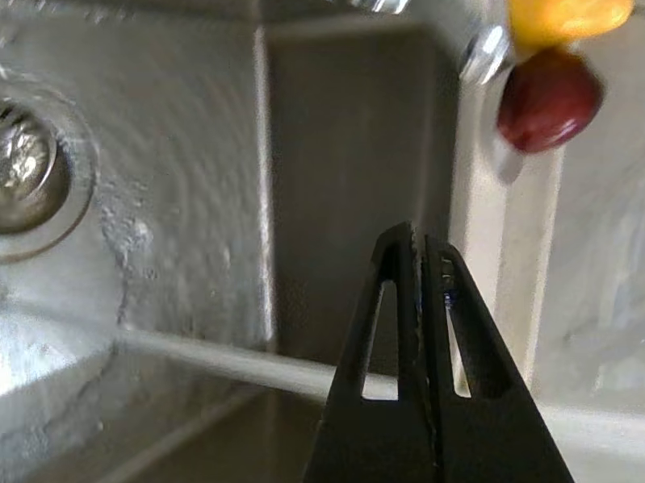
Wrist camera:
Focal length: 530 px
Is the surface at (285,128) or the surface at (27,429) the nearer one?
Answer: the surface at (27,429)
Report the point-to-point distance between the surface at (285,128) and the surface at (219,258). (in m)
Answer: roughly 0.147 m
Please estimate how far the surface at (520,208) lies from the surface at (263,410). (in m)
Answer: roughly 0.355 m
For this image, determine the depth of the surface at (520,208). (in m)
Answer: roughly 0.530 m
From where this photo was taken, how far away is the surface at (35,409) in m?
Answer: roughly 0.407 m
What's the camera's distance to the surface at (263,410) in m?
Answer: roughly 0.584 m
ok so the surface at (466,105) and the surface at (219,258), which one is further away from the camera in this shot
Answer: the surface at (219,258)
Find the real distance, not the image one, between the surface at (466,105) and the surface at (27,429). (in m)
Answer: roughly 0.431 m
